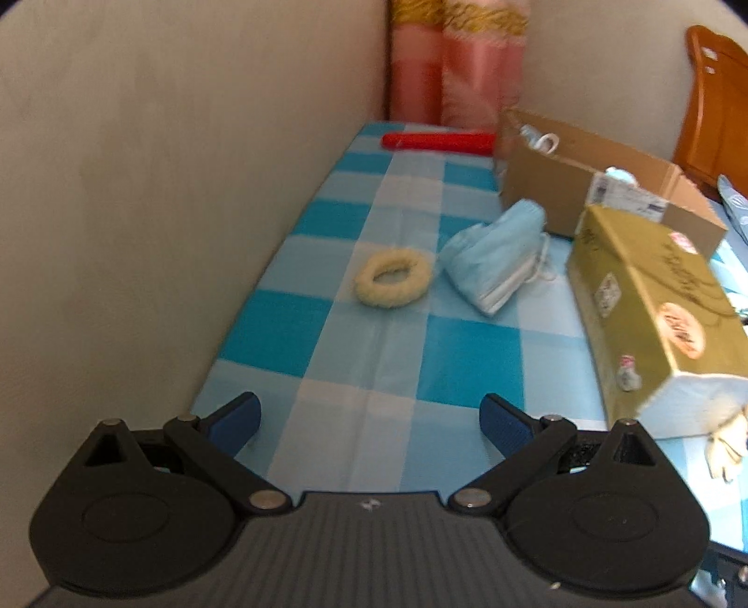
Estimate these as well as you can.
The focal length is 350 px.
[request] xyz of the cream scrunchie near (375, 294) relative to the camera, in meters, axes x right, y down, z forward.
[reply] (0.003, -0.011, 0.193)
